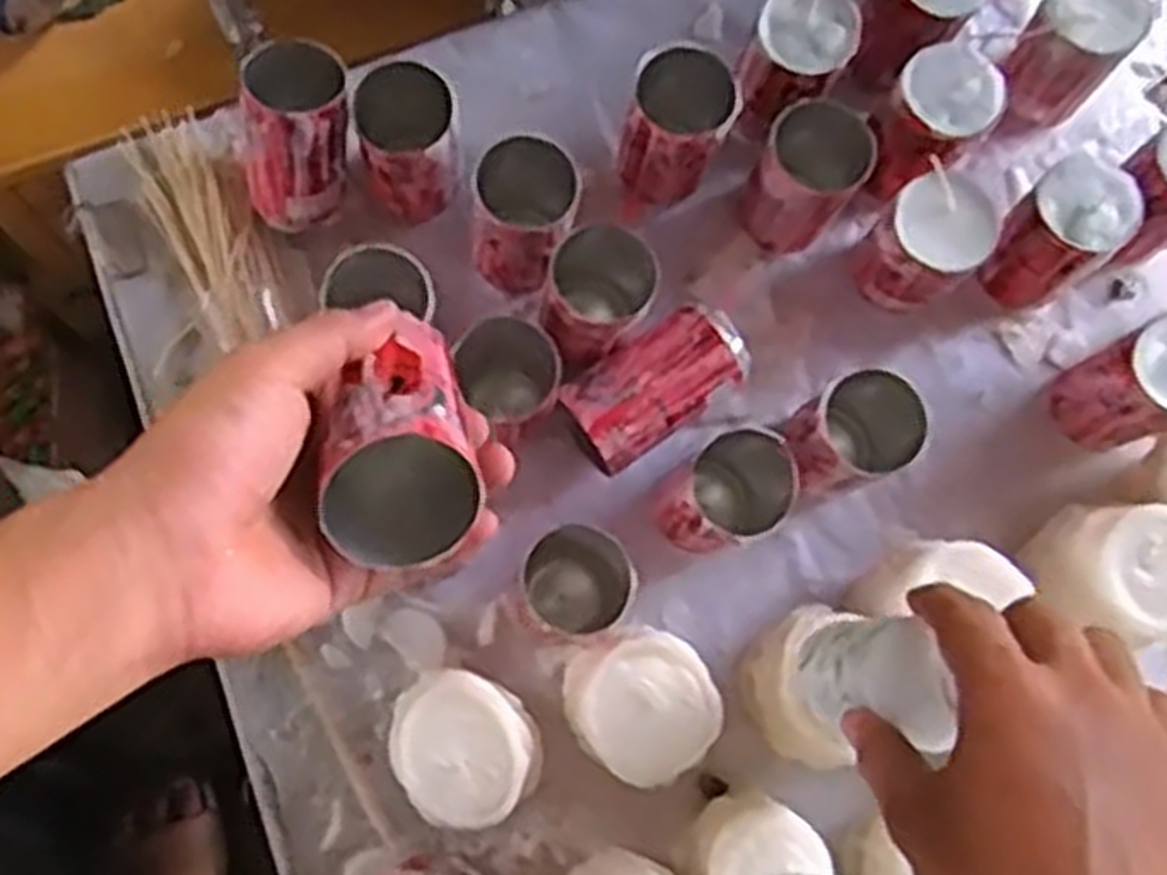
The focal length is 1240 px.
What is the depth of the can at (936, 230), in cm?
65.7
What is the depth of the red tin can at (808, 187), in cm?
66.7
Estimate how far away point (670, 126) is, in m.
0.643
